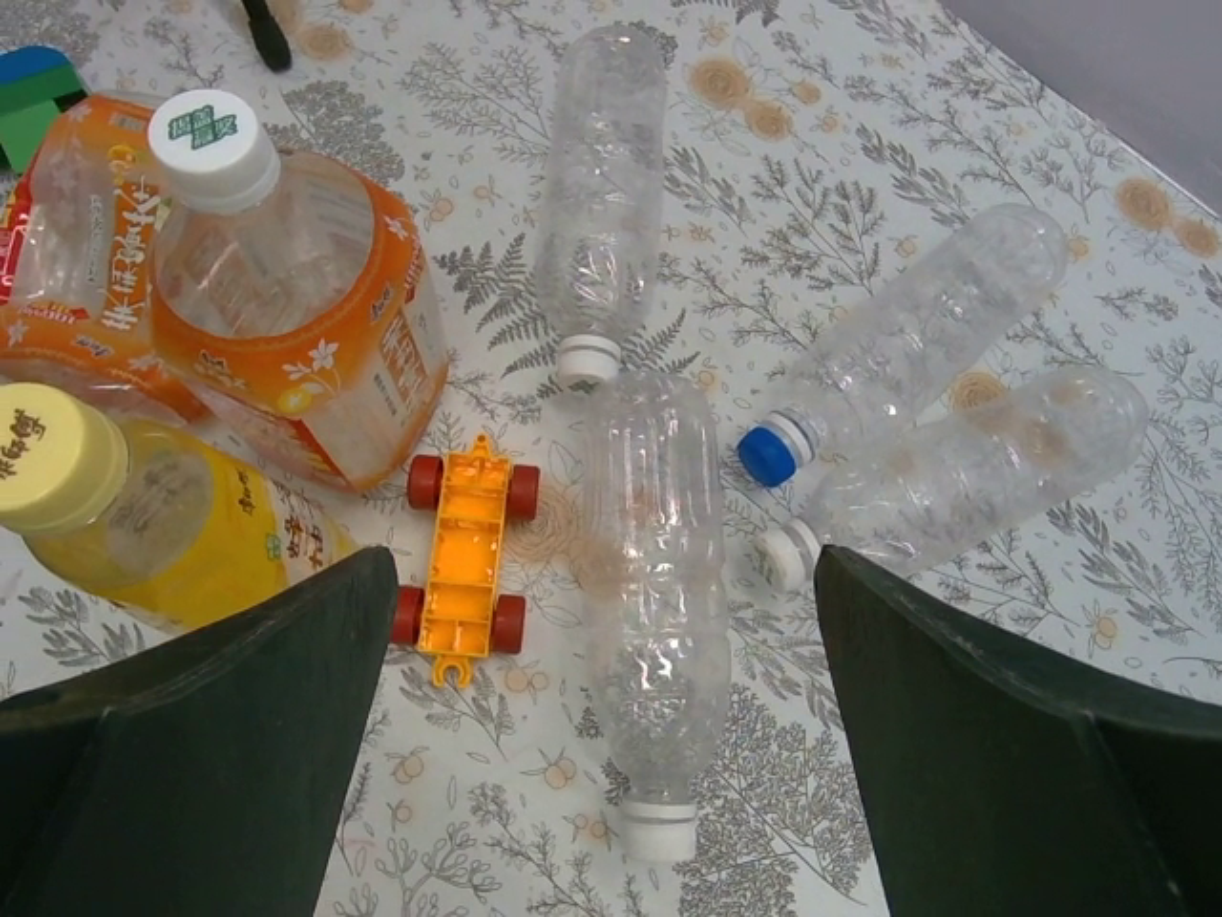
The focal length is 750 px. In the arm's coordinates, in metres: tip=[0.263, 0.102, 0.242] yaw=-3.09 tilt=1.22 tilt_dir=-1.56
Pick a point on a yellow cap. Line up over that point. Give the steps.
Yellow cap: at (62, 447)
Spot straight below the gripper: (558, 667)
Gap right in the image ≈ -0.113 m
Gap up in the image ≈ 0.024 m
Image right, in the arm's axes = (cos(yaw), sin(yaw)) = (cos(-3.09), sin(-3.09)) = (-0.999, -0.052)
Image up, in the arm's axes = (-sin(yaw), cos(yaw)) = (0.052, -0.999)
Move = gap right × image right + gap up × image up = -0.113 × (-0.999, -0.052) + 0.024 × (0.052, -0.999) = (0.114, -0.018) m
Goal = tip + move = (0.263, 0.102) + (0.114, -0.018) = (0.377, 0.084) m
Length of the move = √(0.114² + (-0.018)²) = 0.115 m
Lined up before the move (within 0.02 m)? 0.115 ≥ 0.02, so no
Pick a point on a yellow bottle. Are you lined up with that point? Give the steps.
Yellow bottle: at (134, 511)
Spot straight below the gripper: (558, 667)
Gap right in the image ≈ -0.107 m
Gap up in the image ≈ 0.017 m
Image right, in the arm's axes = (cos(yaw), sin(yaw)) = (cos(-3.09), sin(-3.09)) = (-0.999, -0.052)
Image up, in the arm's axes = (-sin(yaw), cos(yaw)) = (0.052, -0.999)
Move = gap right × image right + gap up × image up = -0.107 × (-0.999, -0.052) + 0.017 × (0.052, -0.999) = (0.108, -0.011) m
Goal = tip + move = (0.263, 0.102) + (0.108, -0.011) = (0.371, 0.091) m
Length of the move = √(0.108² + (-0.011)²) = 0.109 m
Lined up (within 0.02 m)? 0.109 ≥ 0.02, so no
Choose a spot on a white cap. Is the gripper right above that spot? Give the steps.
White cap: at (210, 144)
Spot straight below the gripper: (558, 667)
Gap right in the image ≈ -0.105 m
Gap up in the image ≈ 0.118 m
Image right, in the arm's axes = (cos(yaw), sin(yaw)) = (cos(-3.09), sin(-3.09)) = (-0.999, -0.052)
Image up, in the arm's axes = (-sin(yaw), cos(yaw)) = (0.052, -0.999)
Move = gap right × image right + gap up × image up = -0.105 × (-0.999, -0.052) + 0.118 × (0.052, -0.999) = (0.111, -0.112) m
Goal = tip + move = (0.263, 0.102) + (0.111, -0.112) = (0.374, -0.010) m
Length of the move = √(0.111² + (-0.112)²) = 0.158 m
Lined up (within 0.02 m)? 0.158 ≥ 0.02, so no
